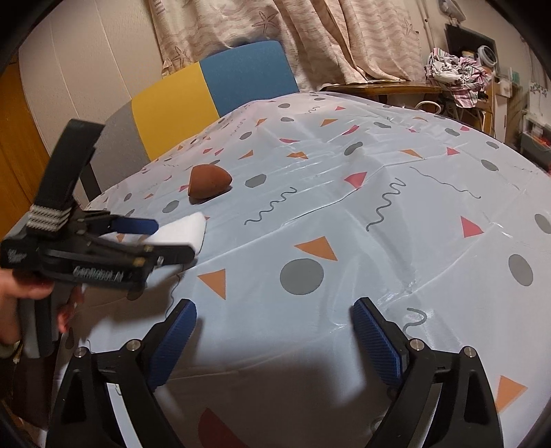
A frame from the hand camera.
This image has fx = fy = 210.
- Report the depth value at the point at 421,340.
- around 6.5 centimetres
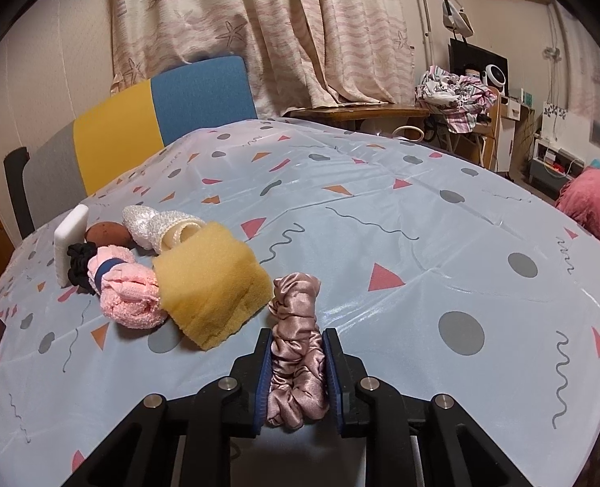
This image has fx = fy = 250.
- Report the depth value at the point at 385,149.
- around 39.0 centimetres
